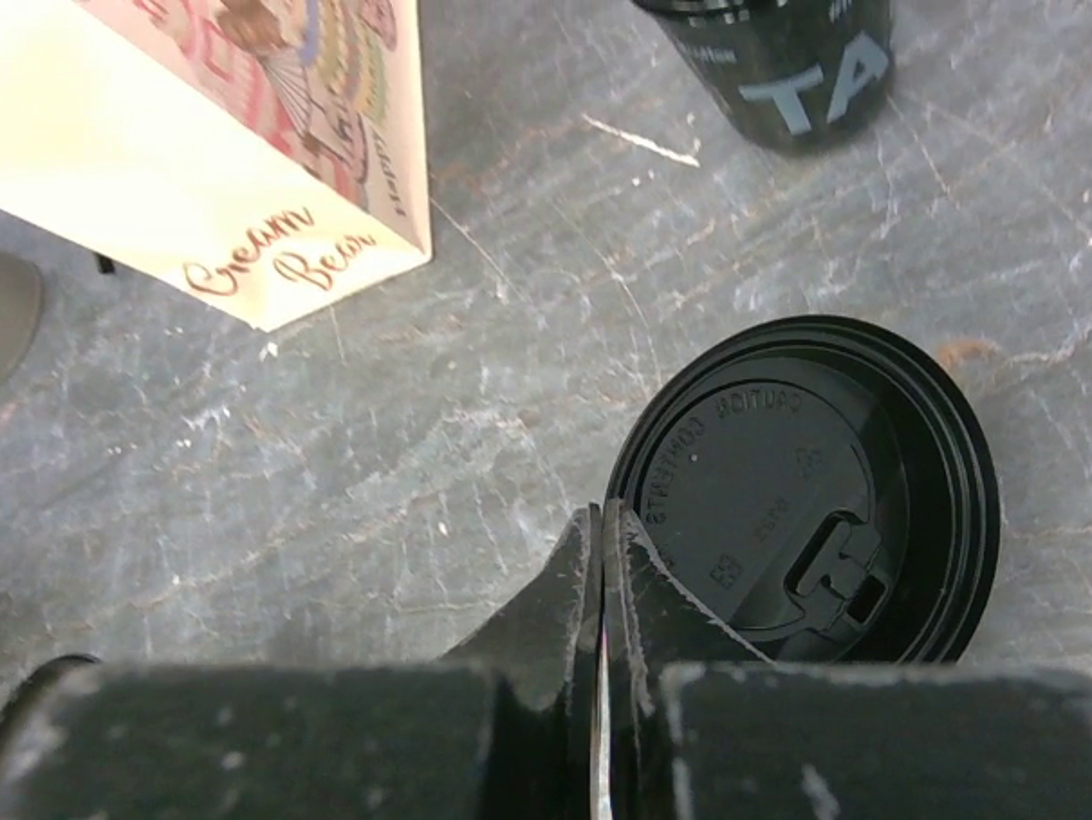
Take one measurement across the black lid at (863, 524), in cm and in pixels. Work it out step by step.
Actual size ≈ 8.5 cm
Edge pixels: (691, 364), (974, 627)
Size in pixels = √((974 - 691)² + (627 - 364)²) = 386 px
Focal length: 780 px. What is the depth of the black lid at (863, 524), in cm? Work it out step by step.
Depth = focal length × actual size / size in pixels = 780 × 8.5 / 386 = 17.2 cm
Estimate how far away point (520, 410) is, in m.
0.331
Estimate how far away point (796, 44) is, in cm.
23.5
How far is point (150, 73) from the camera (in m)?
0.254
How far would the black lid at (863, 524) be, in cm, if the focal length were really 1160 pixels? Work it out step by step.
Depth = focal length × actual size / size in pixels = 1160 × 8.5 / 386 = 25.5 cm
